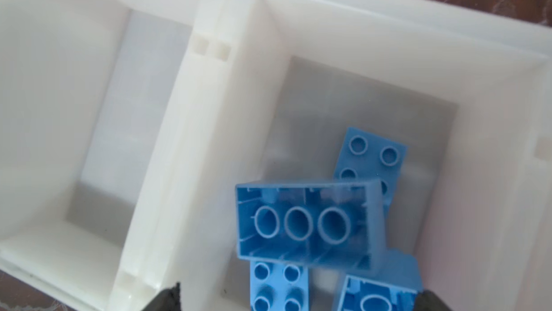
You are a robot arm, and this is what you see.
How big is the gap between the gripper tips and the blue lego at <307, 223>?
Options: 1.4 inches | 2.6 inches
1.4 inches
